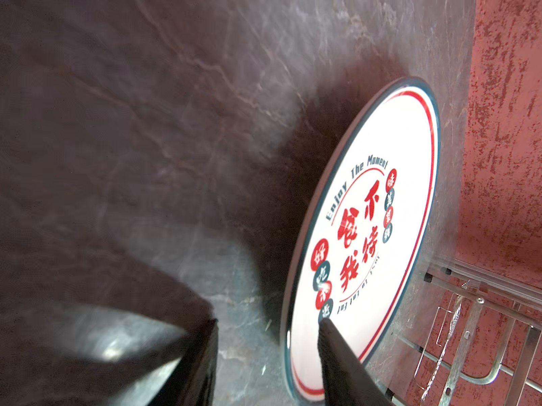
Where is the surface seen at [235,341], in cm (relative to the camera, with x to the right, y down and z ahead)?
(-1.7, 6.2, 11.0)

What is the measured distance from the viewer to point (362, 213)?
16.3cm

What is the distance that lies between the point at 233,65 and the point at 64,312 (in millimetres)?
83

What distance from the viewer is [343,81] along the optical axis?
120 millimetres

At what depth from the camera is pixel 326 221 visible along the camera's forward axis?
130 millimetres

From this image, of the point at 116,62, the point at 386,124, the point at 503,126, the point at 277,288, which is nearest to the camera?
the point at 116,62

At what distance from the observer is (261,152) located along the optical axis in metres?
0.093

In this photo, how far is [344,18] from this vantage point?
10.9 cm

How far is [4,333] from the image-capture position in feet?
0.173

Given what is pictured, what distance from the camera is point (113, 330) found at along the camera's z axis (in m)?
0.070

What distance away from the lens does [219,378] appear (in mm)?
108

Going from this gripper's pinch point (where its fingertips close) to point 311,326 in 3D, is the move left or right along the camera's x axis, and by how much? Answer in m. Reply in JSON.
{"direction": "right", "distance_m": 0.026}

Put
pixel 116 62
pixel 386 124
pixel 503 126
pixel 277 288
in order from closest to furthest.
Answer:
pixel 116 62, pixel 277 288, pixel 386 124, pixel 503 126

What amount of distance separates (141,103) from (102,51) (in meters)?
0.012

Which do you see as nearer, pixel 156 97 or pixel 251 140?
pixel 156 97

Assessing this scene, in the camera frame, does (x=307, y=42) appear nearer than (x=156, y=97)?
No

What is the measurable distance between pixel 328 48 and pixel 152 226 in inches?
4.09

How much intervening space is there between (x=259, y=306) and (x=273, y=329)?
0.023m

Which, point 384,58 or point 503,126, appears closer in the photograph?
point 384,58

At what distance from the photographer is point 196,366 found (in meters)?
0.070

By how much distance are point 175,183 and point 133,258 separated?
0.024 meters

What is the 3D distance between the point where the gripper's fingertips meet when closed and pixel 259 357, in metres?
0.044

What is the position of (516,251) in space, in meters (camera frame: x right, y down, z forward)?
(0.648, 0.119, 0.611)

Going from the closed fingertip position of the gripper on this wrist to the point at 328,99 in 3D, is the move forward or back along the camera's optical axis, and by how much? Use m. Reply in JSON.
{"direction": "forward", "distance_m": 0.019}

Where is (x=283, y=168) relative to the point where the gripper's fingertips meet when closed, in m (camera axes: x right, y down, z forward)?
(0.007, -0.064, 0.009)

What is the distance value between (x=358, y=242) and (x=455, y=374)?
1.389 feet

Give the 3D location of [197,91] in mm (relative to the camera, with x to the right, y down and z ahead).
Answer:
(-23, -32, 70)
